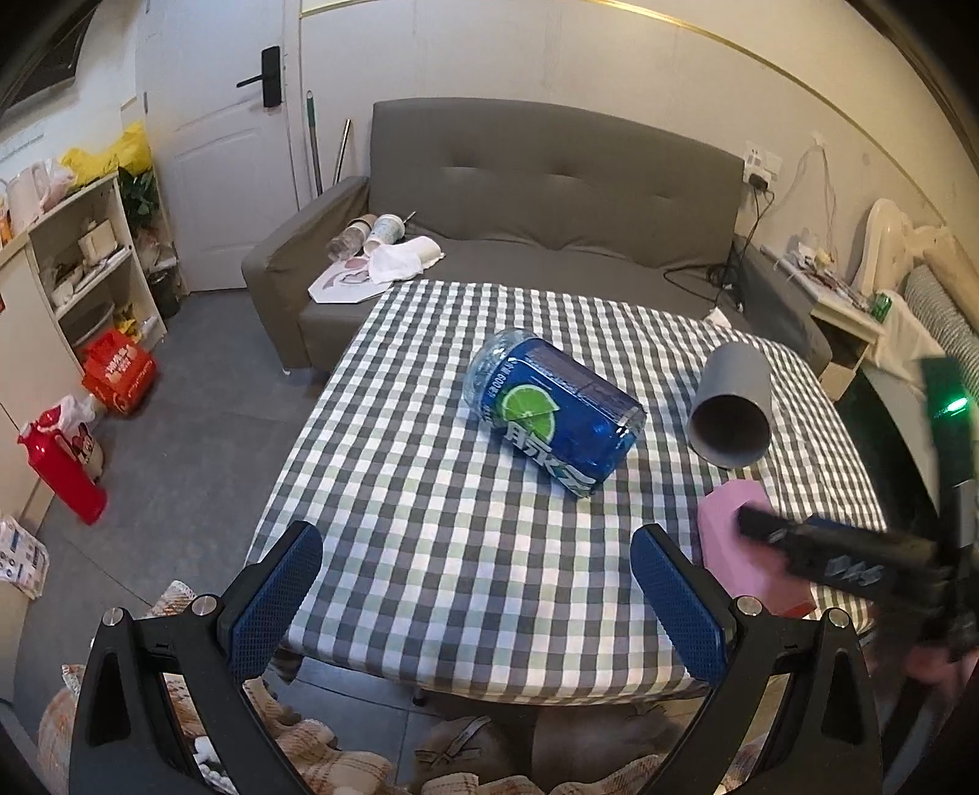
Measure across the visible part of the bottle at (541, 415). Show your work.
True size ≈ 6.8 cm
Opposite edges: (517, 446), (583, 365)
Size in the image = sqrt((583 - 517)^2 + (446 - 365)^2) = 104 px
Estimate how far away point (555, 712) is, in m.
0.389
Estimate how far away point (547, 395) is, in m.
0.220
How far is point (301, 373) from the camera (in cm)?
106.6
